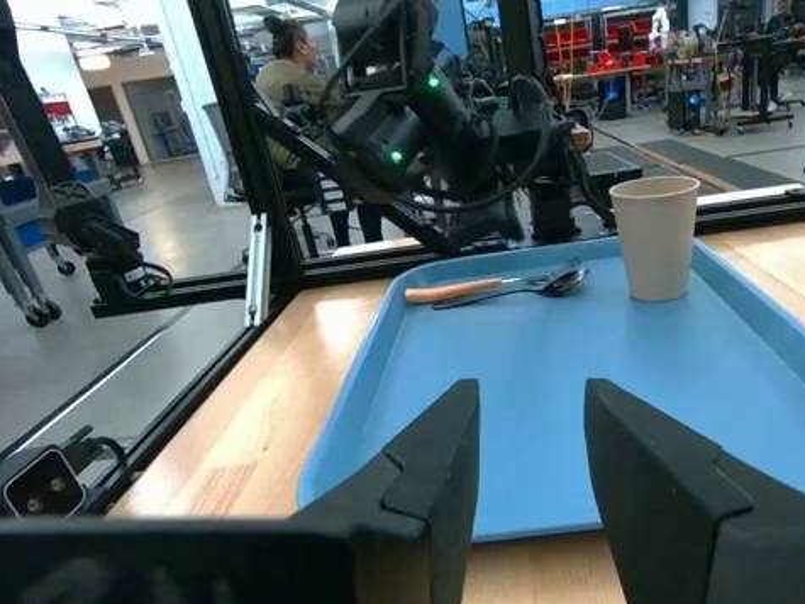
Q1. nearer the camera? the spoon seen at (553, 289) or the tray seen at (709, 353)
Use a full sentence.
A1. Looking at the spoon seen at (553, 289) and the tray seen at (709, 353), what sits nearer the lens is the tray.

